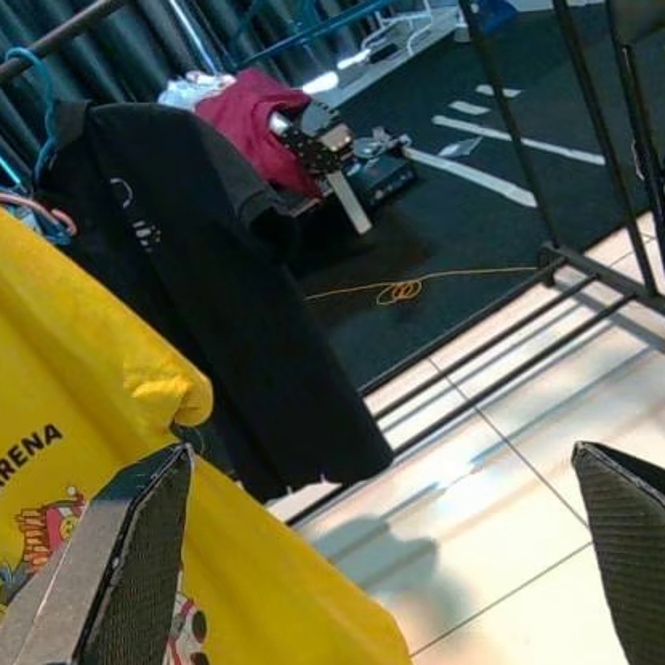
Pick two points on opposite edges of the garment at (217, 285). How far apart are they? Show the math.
Real span ≈ 64.4 cm
Edge pixels: (78, 104), (365, 478)
Span in pixels = sqrt((365 - 78)^2 + (478 - 104)^2) = 471 px
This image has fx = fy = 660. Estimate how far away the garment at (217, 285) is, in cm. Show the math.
Distance = focal length * real span / span in pixels = 660 * 64.4 / 471 = 90.2 cm
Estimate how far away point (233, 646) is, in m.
0.505
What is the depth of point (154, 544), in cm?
9.3
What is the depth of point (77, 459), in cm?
42.0
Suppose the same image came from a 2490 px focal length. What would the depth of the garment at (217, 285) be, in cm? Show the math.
Distance = focal length * real span / span in pixels = 2490 * 64.4 / 471 = 340.5 cm
